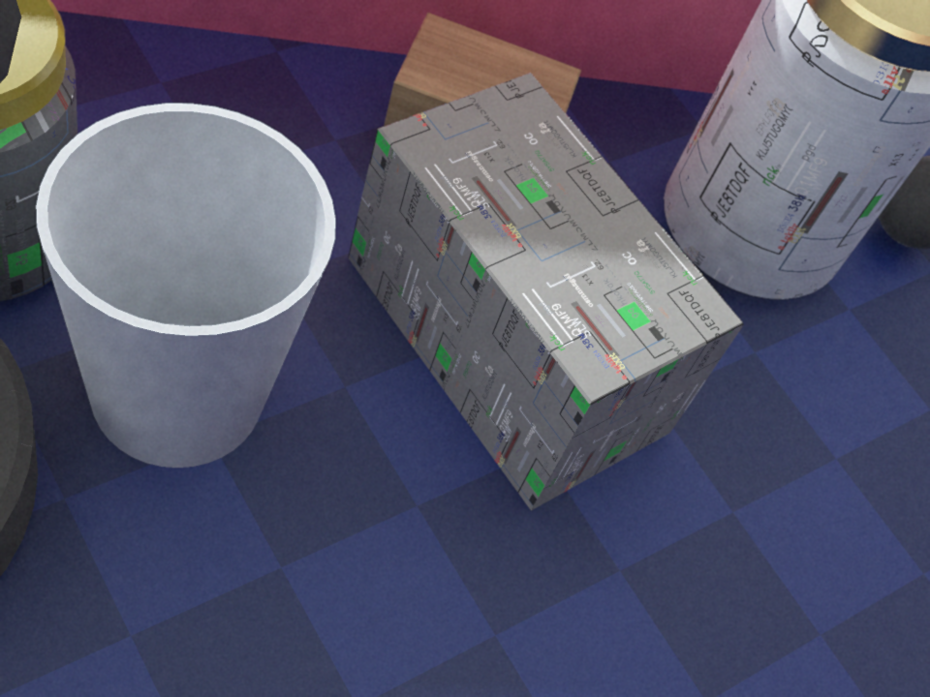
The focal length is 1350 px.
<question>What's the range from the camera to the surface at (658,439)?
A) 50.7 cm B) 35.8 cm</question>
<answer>A</answer>
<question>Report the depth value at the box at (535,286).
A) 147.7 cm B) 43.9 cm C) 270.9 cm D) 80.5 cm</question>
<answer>B</answer>
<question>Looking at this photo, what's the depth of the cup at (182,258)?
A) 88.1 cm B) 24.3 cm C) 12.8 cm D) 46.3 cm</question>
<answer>D</answer>
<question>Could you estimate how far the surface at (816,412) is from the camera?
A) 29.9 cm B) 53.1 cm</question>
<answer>B</answer>
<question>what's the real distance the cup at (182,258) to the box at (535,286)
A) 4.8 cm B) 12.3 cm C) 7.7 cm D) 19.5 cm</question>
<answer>B</answer>
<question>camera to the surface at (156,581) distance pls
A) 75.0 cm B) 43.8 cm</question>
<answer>B</answer>
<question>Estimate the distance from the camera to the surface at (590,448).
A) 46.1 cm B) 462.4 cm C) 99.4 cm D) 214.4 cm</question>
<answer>A</answer>
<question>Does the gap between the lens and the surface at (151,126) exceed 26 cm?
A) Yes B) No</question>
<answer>A</answer>
